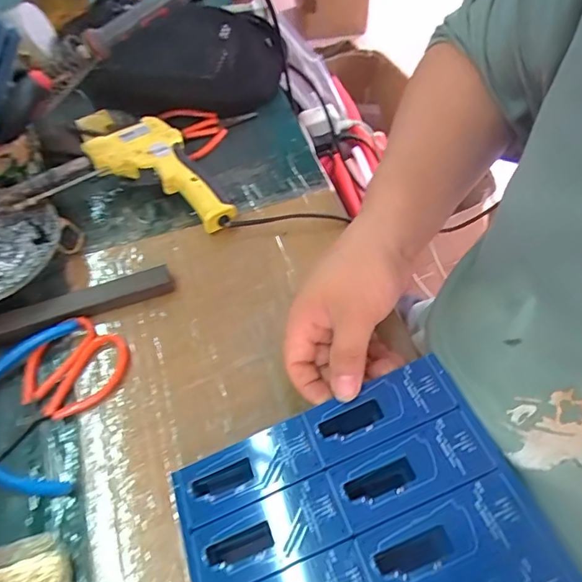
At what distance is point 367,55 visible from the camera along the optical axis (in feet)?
3.498

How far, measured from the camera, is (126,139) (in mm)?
479

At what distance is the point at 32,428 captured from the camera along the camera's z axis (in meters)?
0.370

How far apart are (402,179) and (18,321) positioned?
12.72 inches

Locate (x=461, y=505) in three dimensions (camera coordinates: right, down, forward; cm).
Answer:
(9.4, 11.8, 27.5)

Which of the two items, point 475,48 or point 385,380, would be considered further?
point 475,48

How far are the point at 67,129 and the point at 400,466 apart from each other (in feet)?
1.541

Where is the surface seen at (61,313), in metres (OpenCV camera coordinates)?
(-0.187, 0.018, 0.404)

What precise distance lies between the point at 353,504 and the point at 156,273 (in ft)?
0.827

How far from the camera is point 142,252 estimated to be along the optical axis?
0.452 metres

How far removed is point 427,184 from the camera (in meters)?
0.376

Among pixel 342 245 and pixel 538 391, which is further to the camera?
pixel 342 245

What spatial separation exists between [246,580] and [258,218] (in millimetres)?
294

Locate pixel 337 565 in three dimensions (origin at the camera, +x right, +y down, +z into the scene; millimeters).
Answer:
(26, 150, 272)

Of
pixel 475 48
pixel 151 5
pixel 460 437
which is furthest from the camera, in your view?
pixel 151 5

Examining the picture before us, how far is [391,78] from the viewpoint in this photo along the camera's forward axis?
1.102 metres

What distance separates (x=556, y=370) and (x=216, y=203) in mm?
309

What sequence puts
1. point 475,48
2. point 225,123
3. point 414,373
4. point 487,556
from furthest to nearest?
point 225,123, point 475,48, point 414,373, point 487,556

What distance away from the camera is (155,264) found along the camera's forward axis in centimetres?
44.1

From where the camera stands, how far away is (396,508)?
0.284 metres

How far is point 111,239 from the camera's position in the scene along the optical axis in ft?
1.536

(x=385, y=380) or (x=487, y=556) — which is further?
(x=385, y=380)

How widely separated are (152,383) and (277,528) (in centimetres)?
15.0
